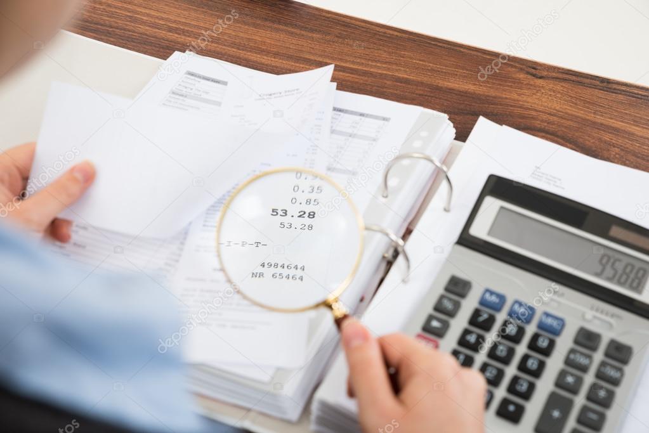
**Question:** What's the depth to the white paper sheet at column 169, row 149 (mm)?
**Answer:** 638 mm

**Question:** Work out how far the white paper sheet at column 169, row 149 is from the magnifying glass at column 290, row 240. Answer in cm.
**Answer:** 11.4 cm

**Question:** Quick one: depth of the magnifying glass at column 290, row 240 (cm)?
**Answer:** 58.6 cm

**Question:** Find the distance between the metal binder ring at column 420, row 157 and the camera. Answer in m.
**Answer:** 0.606 m

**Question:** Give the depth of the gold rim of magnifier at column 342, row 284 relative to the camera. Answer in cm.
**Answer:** 57.3 cm

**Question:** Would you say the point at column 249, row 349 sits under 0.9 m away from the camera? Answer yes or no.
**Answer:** yes

